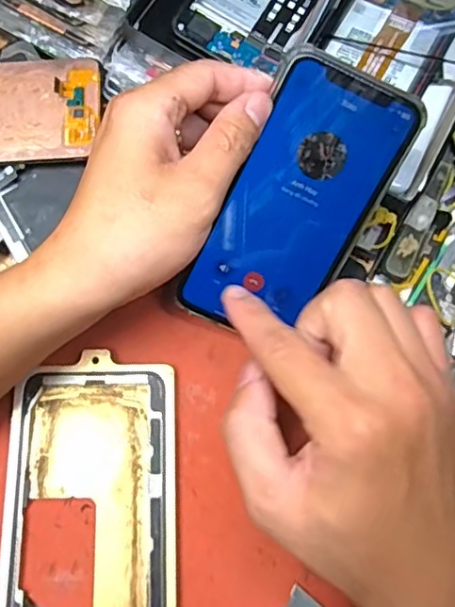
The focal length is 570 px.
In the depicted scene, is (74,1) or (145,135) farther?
(74,1)

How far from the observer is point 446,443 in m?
0.25

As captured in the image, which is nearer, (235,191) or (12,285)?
(12,285)

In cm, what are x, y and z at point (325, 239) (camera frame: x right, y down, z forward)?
(5.0, -3.4, 29.6)

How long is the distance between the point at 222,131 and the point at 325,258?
0.09 meters

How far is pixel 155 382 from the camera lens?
31.2 centimetres

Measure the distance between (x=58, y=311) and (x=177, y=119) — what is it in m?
0.10

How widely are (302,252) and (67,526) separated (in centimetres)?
18.1

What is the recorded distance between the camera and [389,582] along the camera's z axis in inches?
9.63

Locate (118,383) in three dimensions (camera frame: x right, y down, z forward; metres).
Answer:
(-0.059, 0.041, 0.312)

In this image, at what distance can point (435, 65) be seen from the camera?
329 millimetres

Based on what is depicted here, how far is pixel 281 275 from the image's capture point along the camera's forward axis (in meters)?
0.30

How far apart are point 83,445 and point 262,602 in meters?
0.11

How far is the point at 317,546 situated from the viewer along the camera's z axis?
24.6 centimetres

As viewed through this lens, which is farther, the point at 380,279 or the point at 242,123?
the point at 380,279

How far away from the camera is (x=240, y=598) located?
30.4 centimetres

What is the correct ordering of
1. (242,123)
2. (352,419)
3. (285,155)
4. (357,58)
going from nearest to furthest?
(352,419) → (242,123) → (285,155) → (357,58)

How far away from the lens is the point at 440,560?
0.25 m

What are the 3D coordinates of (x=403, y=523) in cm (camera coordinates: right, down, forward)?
(6.6, 8.0, 23.9)

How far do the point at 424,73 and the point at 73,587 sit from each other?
1.092 ft

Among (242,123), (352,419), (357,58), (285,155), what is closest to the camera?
(352,419)

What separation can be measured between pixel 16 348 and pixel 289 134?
0.16 meters

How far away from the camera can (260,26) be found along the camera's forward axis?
0.31 m
